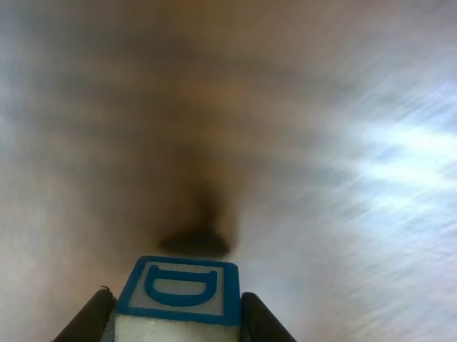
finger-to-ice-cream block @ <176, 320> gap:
1.9 centimeters
